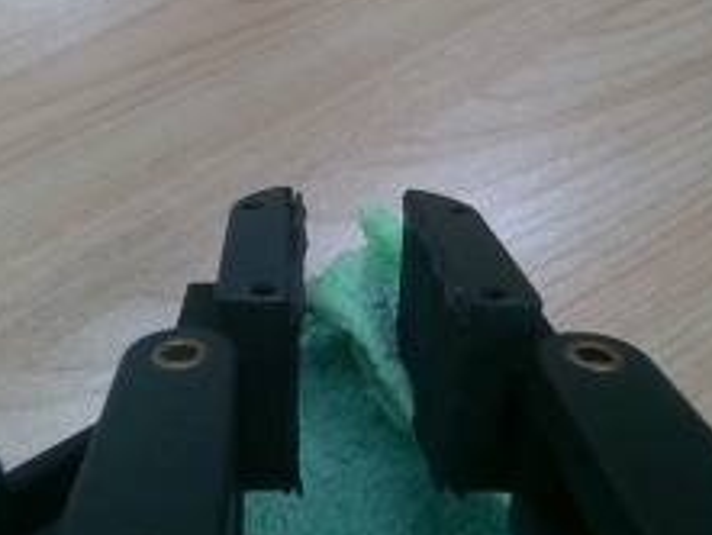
sensor-to-towel at pixel column 362, row 517 distance:
10 centimeters
depth reading for point column 520, row 439:
8 centimeters
point column 182, row 246 depth:
13 centimeters
point column 227, row 165 to point column 497, row 475 depth separation:
5 centimeters
